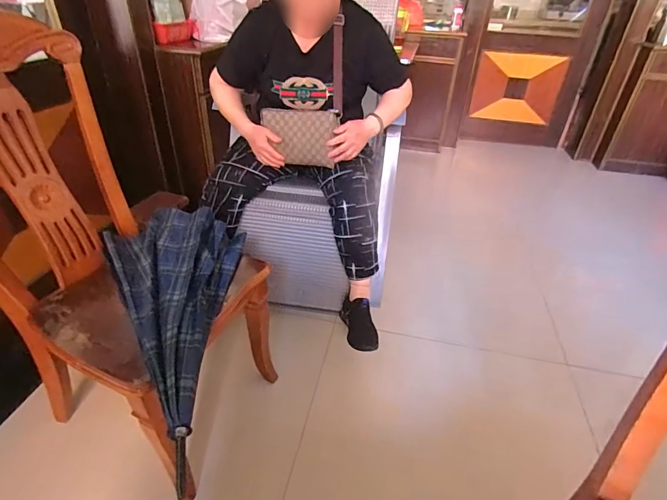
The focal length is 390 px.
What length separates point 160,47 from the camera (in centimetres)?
149.8

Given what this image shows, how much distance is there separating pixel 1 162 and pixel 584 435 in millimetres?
1589

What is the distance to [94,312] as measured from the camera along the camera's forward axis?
88.5 cm

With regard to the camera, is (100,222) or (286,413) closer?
(100,222)

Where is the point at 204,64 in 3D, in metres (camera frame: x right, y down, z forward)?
(-0.500, -0.716, 1.523)

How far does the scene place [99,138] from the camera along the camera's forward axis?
97.9 cm

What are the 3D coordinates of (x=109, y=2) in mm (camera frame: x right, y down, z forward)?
(-758, -839, 1334)

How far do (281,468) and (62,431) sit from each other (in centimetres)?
62.6

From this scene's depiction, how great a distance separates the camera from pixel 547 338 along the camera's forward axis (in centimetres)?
152.4

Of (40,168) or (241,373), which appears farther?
(241,373)

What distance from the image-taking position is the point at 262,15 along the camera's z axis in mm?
1128

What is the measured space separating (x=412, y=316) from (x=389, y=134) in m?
0.748

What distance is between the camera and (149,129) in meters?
1.593

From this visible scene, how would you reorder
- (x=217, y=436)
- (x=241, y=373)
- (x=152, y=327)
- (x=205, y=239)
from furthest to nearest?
(x=241, y=373) → (x=217, y=436) → (x=205, y=239) → (x=152, y=327)

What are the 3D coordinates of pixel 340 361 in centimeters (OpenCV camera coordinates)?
(2.4, 38.1, 134.4)

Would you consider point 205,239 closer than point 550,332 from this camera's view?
Yes

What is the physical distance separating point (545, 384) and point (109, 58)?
1.881 m

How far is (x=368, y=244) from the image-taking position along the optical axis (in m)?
1.238

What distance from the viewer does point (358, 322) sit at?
1.260 m

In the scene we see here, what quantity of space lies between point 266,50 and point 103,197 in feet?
2.050

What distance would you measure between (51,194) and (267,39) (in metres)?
0.713

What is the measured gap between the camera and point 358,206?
1.223 metres

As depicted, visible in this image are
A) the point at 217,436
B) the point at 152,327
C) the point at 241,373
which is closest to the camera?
the point at 152,327
